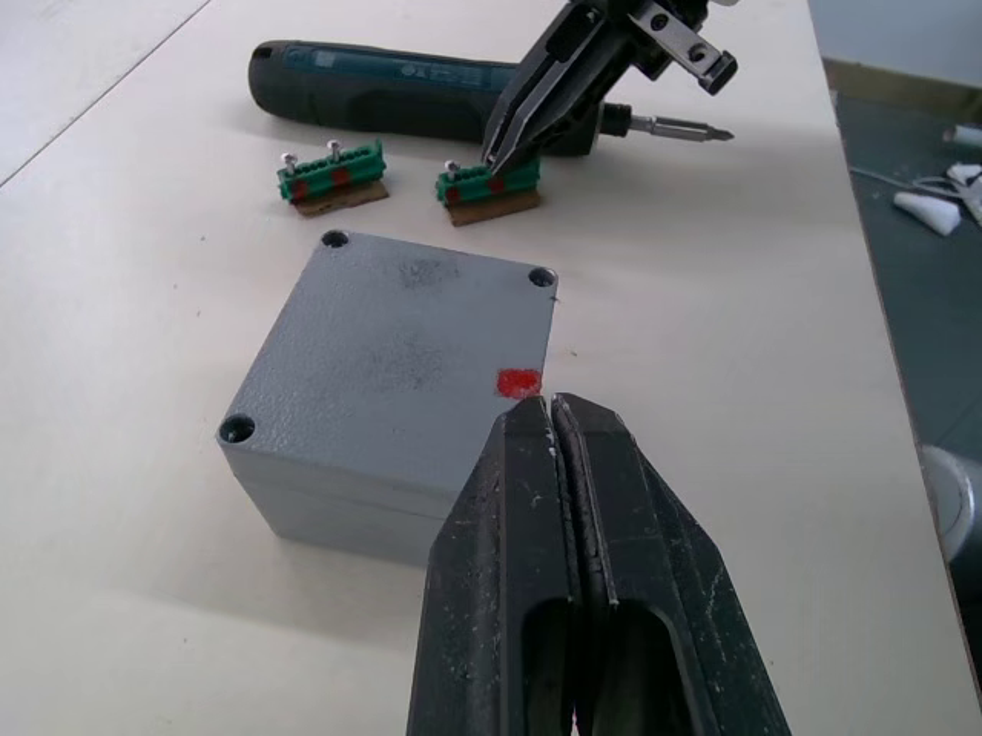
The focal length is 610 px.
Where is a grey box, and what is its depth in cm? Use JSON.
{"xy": [370, 399], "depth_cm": 14.9}
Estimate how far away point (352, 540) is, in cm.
17.2
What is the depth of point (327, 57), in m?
0.288
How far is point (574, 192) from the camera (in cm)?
29.2
